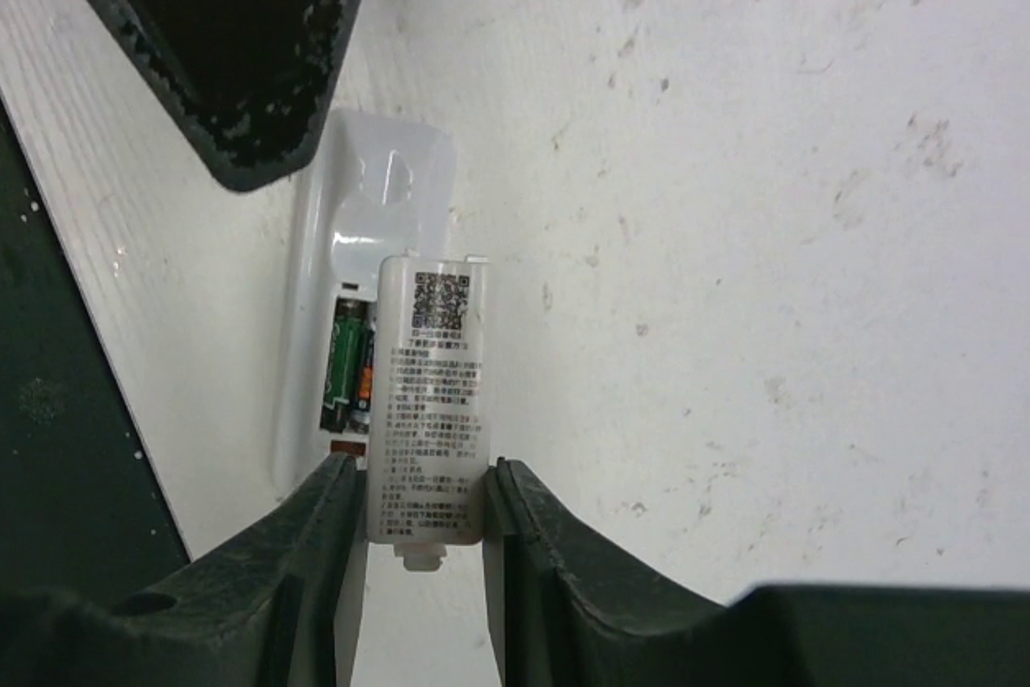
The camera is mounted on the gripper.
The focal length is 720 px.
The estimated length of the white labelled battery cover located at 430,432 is 6.0 cm.
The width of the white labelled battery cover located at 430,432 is 2.2 cm.
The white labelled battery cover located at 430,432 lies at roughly 13.6 cm from the camera.
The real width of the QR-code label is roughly 1.0 cm.
